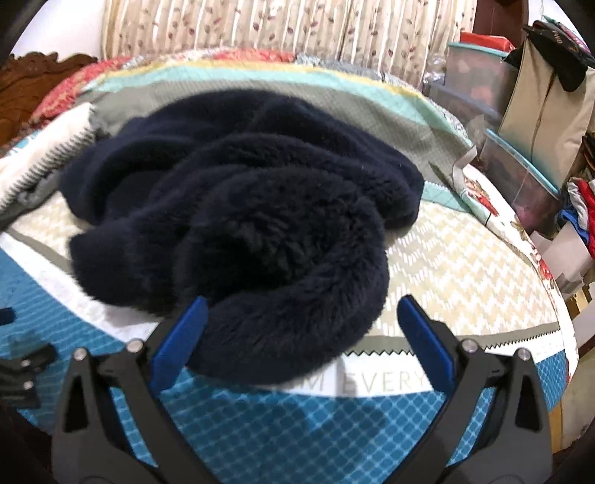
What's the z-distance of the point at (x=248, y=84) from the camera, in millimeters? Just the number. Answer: 455
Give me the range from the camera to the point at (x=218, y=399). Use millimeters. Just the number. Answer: 123
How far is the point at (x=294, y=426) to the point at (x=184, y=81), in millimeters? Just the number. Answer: 711
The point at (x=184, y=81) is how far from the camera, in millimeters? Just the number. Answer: 453
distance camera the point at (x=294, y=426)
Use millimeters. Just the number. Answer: 117
